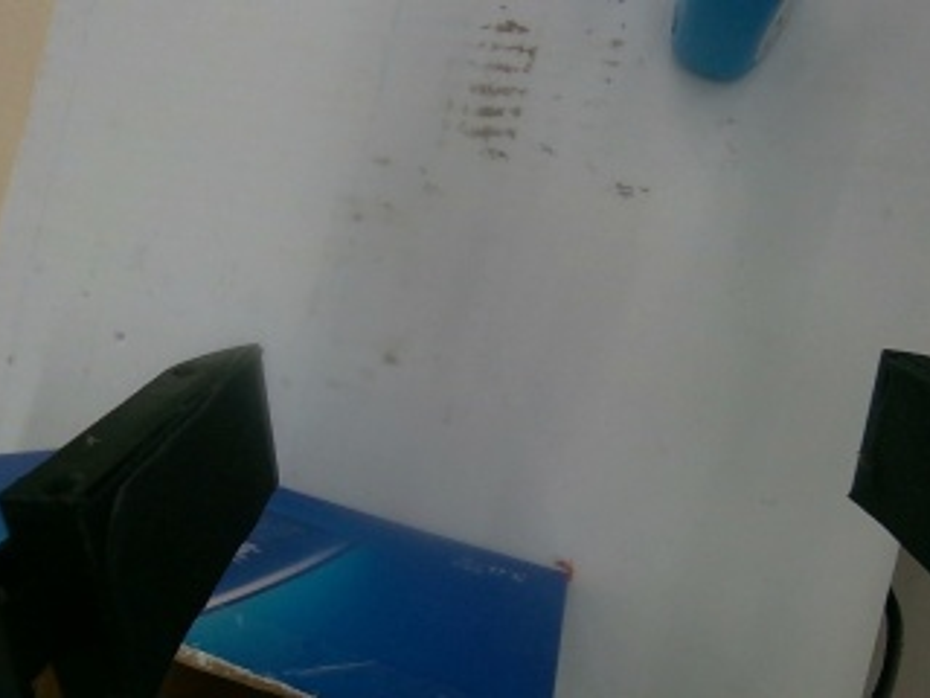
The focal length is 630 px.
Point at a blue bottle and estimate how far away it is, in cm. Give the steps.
Pixel: (725, 33)
Opposite edges: (672, 40), (771, 40)
Size in the image = 771 - 672 = 99 px
Real size: about 4.5 cm
Depth = focal length * real size / size in the image = 630 * 4.5 / 99 = 28.6 cm
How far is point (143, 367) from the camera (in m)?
0.341
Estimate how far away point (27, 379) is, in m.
0.350
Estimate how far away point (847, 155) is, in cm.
29.9
